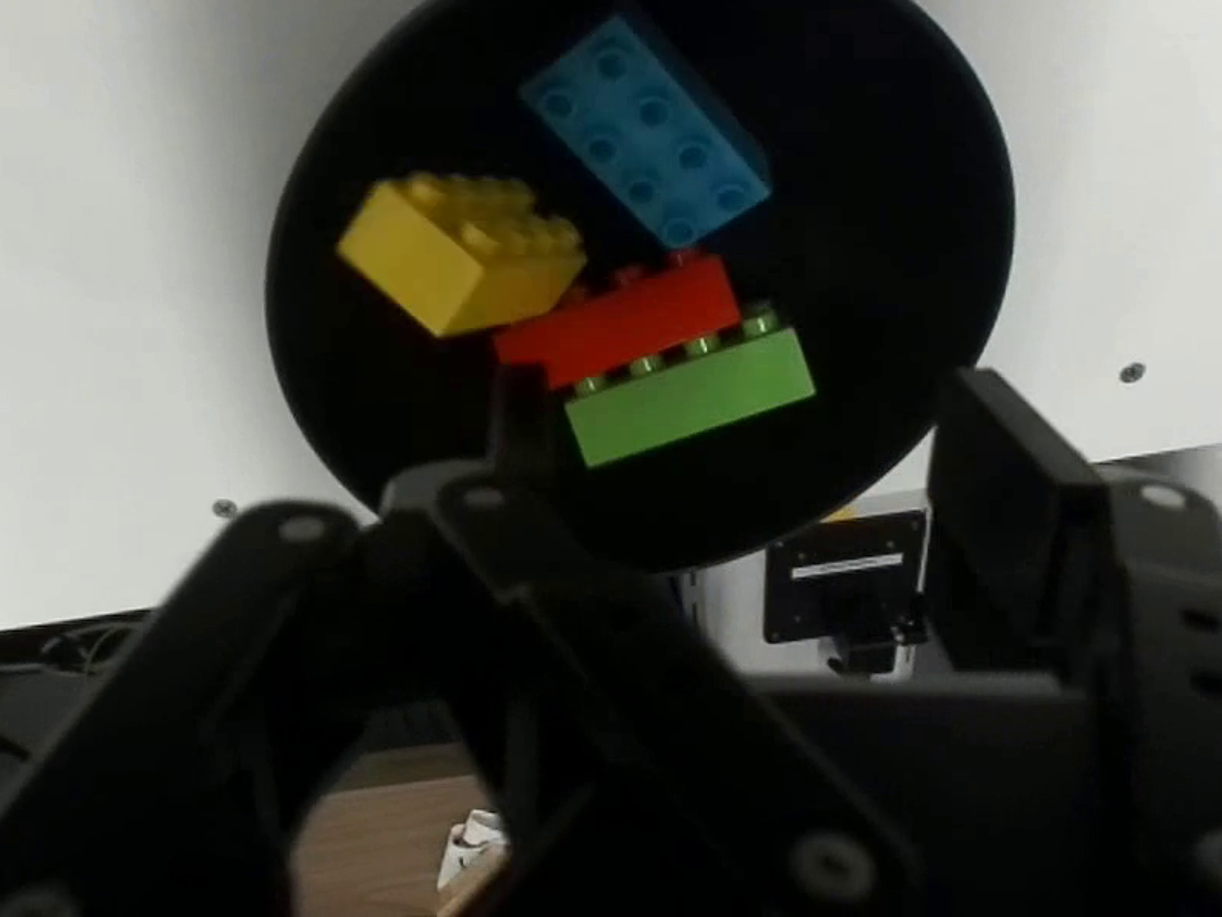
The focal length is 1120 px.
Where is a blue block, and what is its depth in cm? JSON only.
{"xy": [649, 135], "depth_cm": 26.1}
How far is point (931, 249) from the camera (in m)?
0.271
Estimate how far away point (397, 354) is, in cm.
30.0
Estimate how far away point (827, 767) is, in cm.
7.6
